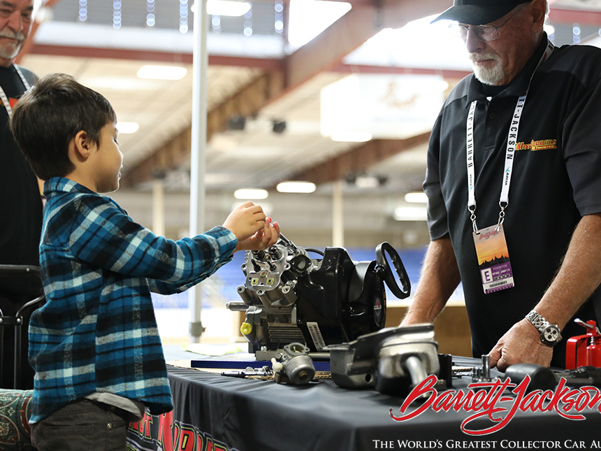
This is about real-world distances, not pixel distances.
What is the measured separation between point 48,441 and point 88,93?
65cm

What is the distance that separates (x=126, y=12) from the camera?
822cm

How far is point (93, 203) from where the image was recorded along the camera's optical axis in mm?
1270

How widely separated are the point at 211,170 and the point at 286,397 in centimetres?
1780

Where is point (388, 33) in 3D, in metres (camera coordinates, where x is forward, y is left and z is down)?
(7.20, -0.91, -1.96)

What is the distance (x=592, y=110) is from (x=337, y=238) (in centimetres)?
1897

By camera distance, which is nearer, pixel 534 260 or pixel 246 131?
pixel 534 260

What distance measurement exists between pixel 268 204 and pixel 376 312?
21.1 meters

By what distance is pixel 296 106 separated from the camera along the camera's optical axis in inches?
461

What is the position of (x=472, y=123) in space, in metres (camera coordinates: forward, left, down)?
(1.92, -0.47, -0.28)

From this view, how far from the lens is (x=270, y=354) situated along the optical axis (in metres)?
1.63

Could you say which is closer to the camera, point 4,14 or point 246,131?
point 4,14

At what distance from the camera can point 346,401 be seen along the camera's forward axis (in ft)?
3.74

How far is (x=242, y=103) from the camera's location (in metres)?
11.2

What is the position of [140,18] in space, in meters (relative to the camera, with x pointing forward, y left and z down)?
(8.35, 1.90, -2.45)

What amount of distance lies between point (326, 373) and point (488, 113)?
87 centimetres

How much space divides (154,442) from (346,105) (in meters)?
6.15

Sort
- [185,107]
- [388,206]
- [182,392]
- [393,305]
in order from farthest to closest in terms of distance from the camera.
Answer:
[388,206] > [185,107] > [393,305] > [182,392]

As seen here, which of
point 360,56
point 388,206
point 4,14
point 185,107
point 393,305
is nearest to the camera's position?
point 4,14

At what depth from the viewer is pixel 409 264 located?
21.7 m

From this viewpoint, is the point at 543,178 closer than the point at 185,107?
Yes

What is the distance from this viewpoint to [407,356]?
1.13 m

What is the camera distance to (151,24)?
27.7 ft
